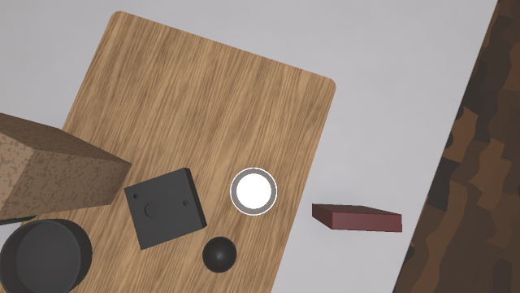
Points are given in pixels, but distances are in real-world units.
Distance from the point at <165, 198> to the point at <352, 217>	20.9 centimeters
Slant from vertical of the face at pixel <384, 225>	90 deg
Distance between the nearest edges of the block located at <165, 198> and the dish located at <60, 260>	6.6 centimeters
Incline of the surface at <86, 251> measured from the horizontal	85 deg
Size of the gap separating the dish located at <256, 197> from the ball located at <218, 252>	3.4 centimeters
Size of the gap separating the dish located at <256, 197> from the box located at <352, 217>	4.6 centimeters
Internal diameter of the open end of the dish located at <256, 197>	5.5 centimeters
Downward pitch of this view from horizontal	83 deg
